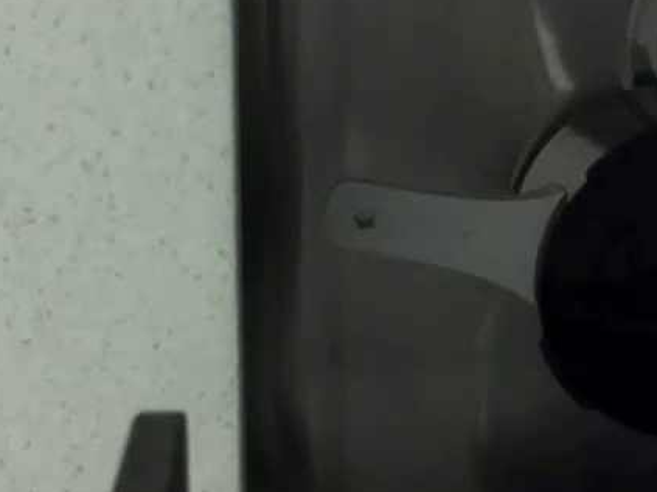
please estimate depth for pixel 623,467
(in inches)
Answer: 17 inches or so.
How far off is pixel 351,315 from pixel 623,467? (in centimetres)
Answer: I'd say 12 centimetres.
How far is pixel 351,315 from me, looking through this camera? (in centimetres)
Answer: Roughly 40 centimetres from the viewpoint.
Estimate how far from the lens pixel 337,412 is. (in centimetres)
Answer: The camera is 41 centimetres from pixel 337,412.
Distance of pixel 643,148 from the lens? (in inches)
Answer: 15 inches, roughly.
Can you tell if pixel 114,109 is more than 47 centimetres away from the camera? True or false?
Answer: False.
